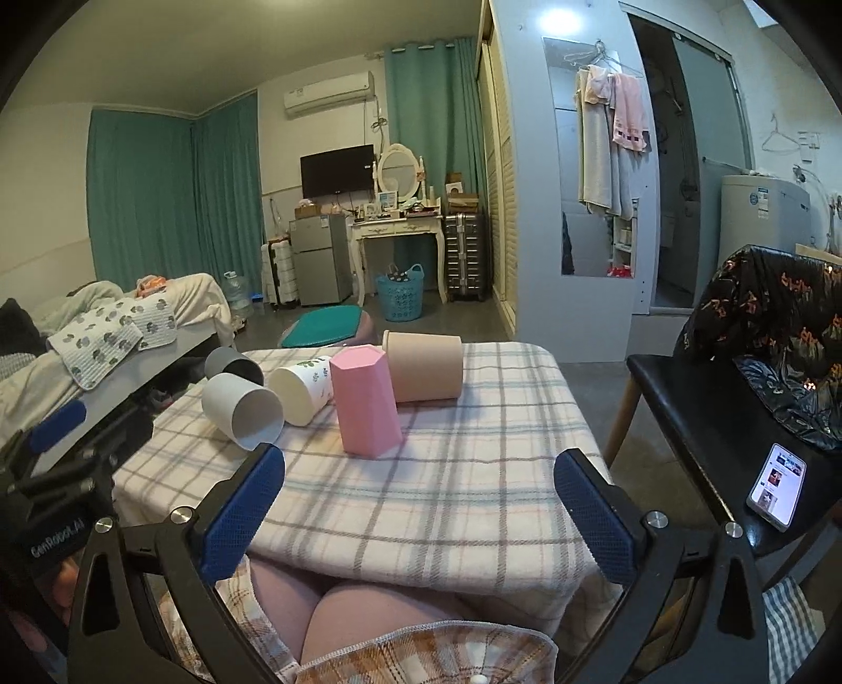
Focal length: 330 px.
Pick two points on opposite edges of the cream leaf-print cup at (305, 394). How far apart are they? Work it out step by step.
Real size ≈ 6.4 cm
Opposite edges: (297, 363), (312, 419)
Size in pixels = √((312 - 297)² + (419 - 363)²) = 58 px
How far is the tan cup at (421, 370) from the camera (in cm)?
36.9
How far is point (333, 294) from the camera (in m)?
2.79
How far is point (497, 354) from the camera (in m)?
0.48
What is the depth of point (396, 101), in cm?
226.2
